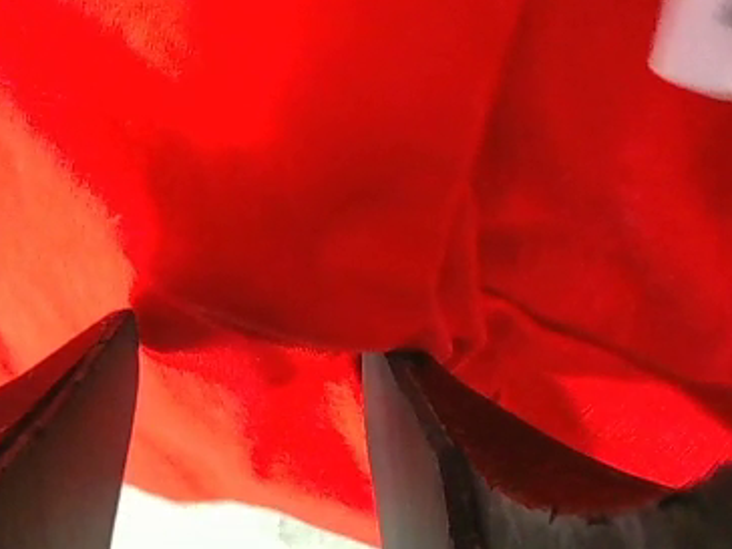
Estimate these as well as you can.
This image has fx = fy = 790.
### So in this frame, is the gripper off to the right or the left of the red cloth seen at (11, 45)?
right

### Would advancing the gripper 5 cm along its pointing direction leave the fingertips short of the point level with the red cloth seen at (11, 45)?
No

